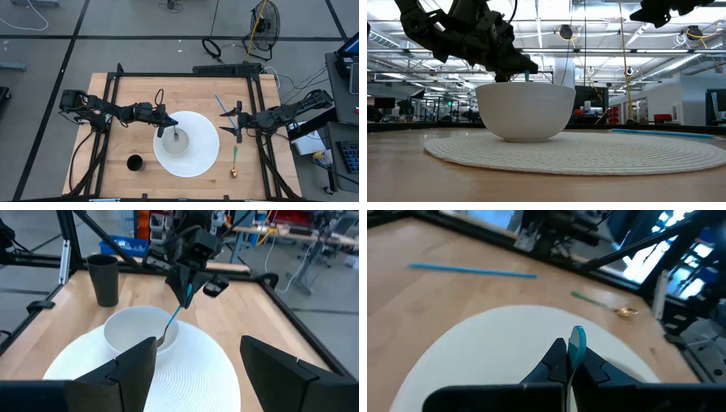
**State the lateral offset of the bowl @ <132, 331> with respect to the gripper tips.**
left by 124 millimetres

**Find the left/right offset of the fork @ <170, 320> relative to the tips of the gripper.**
left by 32 millimetres

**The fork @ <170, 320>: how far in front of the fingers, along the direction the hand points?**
276 millimetres

